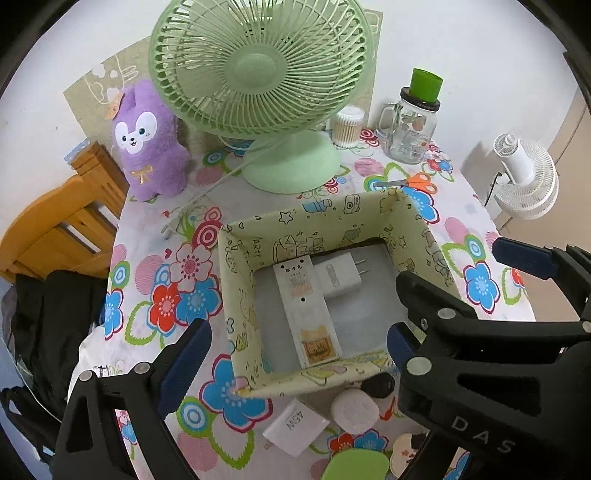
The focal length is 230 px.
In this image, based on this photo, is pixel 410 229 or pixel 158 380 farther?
pixel 410 229

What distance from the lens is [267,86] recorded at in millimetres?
155

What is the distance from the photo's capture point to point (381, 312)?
248 millimetres

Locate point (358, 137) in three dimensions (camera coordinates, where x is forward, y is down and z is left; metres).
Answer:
(0.383, -0.232, -0.117)

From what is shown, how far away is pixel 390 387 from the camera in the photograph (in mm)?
210

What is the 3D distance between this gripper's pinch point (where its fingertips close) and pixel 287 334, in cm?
12.0

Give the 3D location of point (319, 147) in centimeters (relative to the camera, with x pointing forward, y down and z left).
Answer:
(36.4, -19.4, -3.8)

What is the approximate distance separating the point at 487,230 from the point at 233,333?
17.05 inches

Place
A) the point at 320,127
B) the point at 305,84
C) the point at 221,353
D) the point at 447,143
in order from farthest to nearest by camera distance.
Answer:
the point at 447,143 > the point at 320,127 > the point at 221,353 > the point at 305,84

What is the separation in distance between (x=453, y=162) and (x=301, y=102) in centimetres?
68.7

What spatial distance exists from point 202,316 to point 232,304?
0.380 ft

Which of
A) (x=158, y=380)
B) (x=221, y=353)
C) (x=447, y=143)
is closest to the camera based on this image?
(x=158, y=380)

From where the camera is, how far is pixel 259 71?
13.7cm

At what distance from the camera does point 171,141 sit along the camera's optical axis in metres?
0.295

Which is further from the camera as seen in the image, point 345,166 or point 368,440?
point 345,166

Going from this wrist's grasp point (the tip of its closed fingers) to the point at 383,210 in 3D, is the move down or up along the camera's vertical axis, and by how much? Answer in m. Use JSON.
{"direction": "up", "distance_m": 0.086}

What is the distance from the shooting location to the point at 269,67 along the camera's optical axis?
0.136 m

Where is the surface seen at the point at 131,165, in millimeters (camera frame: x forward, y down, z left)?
(278, -153, 276)

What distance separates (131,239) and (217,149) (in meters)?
0.246

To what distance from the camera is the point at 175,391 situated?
0.236ft

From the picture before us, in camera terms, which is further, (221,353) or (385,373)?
(221,353)

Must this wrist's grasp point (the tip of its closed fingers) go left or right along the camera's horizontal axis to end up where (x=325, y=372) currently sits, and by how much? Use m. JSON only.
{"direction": "right", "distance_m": 0.021}

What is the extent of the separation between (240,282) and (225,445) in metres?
0.198

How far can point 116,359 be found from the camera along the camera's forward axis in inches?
8.95

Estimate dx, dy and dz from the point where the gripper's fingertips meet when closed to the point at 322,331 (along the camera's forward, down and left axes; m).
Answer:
(0.088, 0.040, -0.025)

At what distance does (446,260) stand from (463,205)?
0.461ft

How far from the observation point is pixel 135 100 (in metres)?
0.229
